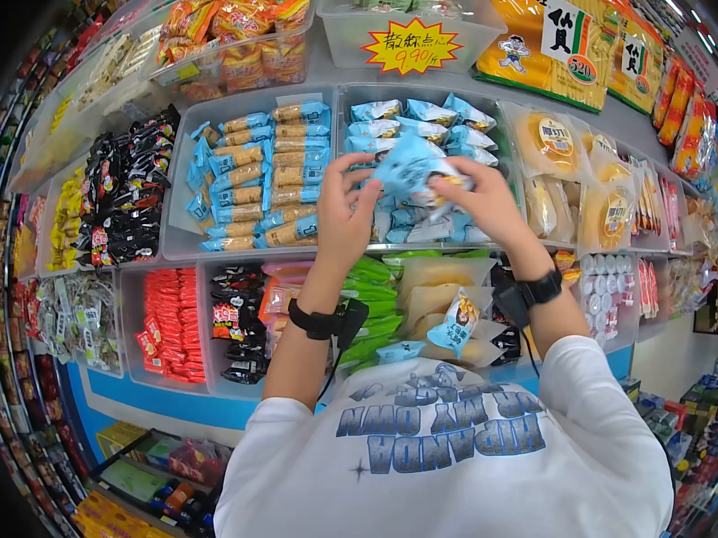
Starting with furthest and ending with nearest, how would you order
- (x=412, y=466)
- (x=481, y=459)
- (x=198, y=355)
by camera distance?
(x=198, y=355) → (x=412, y=466) → (x=481, y=459)

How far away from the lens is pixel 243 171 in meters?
0.445

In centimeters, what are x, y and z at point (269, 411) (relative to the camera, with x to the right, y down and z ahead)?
(-12.3, 18.8, 31.9)

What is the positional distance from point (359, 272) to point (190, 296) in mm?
408

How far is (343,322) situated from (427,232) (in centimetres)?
18.5

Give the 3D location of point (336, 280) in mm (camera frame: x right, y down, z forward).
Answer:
(-28, 14, 334)

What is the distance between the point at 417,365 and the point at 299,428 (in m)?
0.201

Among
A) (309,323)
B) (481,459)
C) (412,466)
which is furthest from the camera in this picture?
(309,323)

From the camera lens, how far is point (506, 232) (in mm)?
288

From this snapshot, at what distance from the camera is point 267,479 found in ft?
0.640

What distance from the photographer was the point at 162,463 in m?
0.948

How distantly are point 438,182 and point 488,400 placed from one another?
0.248 m

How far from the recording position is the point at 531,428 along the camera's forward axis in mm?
183

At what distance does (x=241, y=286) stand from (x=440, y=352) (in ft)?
1.381

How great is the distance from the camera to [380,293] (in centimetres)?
48.9

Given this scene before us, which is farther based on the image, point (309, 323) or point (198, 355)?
point (198, 355)

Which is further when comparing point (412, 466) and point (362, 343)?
point (362, 343)

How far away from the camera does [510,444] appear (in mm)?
177

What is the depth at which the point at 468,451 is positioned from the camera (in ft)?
0.603

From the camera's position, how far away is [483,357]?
1.431 feet

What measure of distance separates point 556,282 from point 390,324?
306 millimetres

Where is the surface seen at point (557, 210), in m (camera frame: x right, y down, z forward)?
(0.345, -0.108, 0.385)
